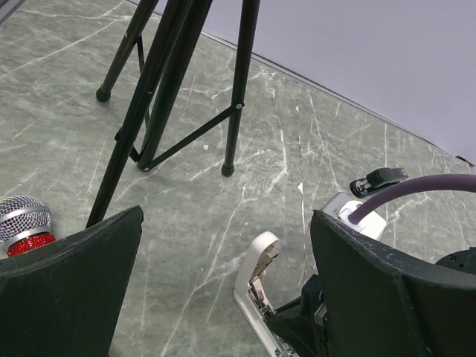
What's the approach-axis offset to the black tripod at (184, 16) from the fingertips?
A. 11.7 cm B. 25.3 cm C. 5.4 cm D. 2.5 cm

A. 11.7 cm

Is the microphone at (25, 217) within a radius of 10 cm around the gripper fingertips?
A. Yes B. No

B. No

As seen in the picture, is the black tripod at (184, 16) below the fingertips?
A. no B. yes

A. no

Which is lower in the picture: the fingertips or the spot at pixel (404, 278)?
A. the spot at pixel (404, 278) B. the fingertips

A. the spot at pixel (404, 278)

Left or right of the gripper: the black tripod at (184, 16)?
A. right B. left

B. left

